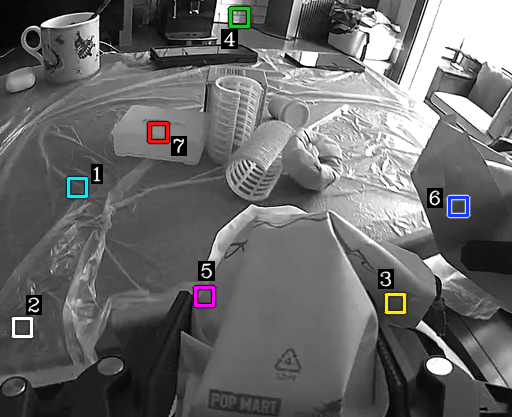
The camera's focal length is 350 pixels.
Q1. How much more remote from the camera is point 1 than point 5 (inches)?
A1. 6.3 inches.

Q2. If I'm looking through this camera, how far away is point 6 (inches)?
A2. 6.2 inches.

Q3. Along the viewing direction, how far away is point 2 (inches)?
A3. 6.3 inches.

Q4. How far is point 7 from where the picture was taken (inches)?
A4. 11.2 inches.

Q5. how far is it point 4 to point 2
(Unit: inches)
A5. 79.6 inches.

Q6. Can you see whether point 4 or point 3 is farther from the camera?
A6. Point 4.

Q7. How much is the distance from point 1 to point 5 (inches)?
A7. 8.3 inches.

